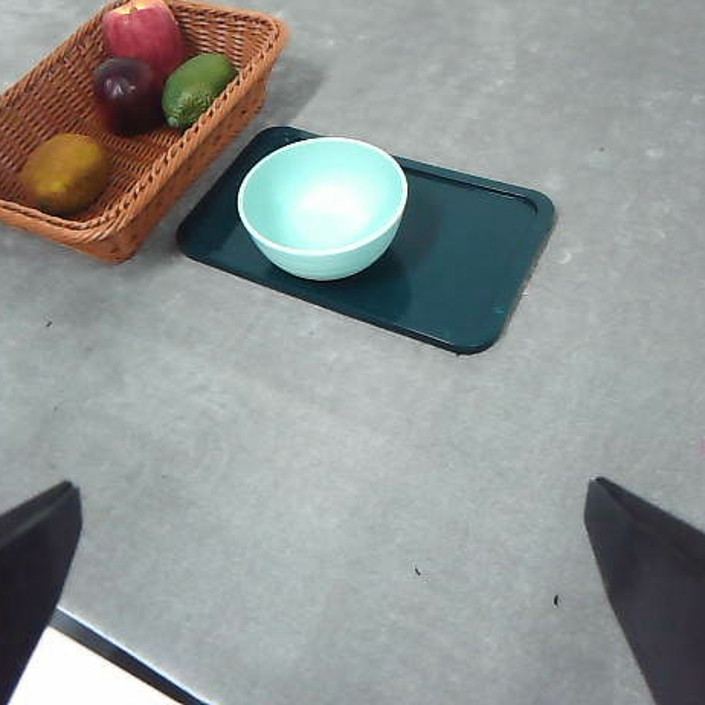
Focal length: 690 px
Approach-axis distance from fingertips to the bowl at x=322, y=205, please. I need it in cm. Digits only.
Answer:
43.1
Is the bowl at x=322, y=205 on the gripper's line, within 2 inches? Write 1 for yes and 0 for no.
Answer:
1
